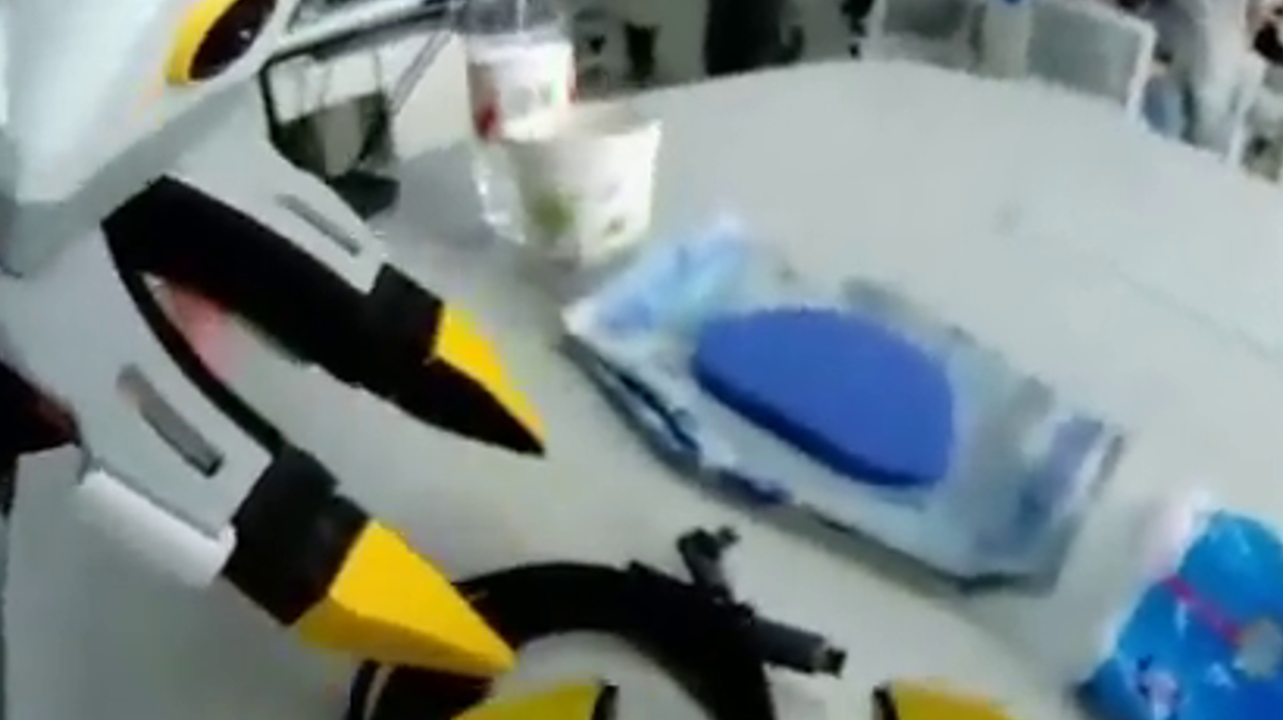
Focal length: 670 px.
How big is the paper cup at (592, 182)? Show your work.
Actual size ≈ 6.4 cm
Opposite edges: (523, 200), (657, 166)
Apparent size = √((657 − 523)² + (200 − 166)²) = 138 px
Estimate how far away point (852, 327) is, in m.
0.27
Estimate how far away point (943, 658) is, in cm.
16.7
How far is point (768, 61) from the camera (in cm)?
317.4
